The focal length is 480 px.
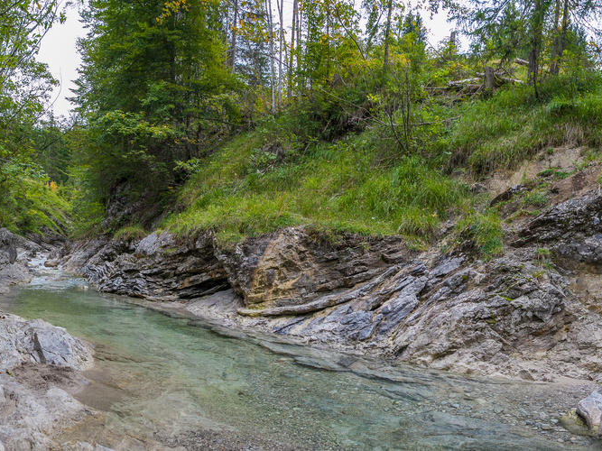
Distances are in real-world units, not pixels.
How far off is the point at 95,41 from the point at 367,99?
33.9 ft

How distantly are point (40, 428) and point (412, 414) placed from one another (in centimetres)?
360

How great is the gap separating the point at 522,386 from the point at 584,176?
434cm

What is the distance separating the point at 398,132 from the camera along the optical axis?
12.5 m

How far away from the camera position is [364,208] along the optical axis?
10866mm

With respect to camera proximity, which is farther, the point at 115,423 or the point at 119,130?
the point at 119,130

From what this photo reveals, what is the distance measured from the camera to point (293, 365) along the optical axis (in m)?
6.63

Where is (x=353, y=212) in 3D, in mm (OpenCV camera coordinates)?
(1061, -289, 10855)

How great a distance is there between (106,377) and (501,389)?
467 centimetres

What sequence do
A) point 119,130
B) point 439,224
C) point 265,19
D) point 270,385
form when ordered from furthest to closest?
point 265,19, point 119,130, point 439,224, point 270,385

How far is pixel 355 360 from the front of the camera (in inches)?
275

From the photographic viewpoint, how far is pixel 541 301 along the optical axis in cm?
739

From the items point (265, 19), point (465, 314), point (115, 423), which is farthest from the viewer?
point (265, 19)

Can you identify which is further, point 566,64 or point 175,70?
point 175,70

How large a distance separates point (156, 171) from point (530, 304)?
13654 millimetres

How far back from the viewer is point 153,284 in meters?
12.2

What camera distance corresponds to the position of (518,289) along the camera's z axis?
756 centimetres

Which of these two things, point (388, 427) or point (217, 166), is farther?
point (217, 166)

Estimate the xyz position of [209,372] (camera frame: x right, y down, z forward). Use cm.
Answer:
(-121, 192, 607)

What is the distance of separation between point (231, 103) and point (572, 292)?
43.3 ft

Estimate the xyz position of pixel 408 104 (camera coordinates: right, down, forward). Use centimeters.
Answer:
(234, -278, 1150)

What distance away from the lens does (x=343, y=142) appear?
14063 mm

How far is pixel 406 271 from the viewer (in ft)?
29.4
